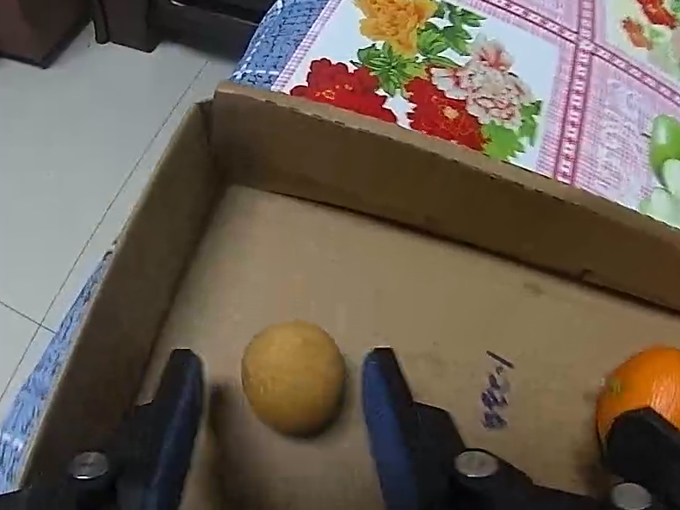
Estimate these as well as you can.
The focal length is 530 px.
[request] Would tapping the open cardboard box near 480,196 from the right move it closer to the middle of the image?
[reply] Yes
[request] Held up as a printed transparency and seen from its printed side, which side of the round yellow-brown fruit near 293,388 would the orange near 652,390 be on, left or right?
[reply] Right
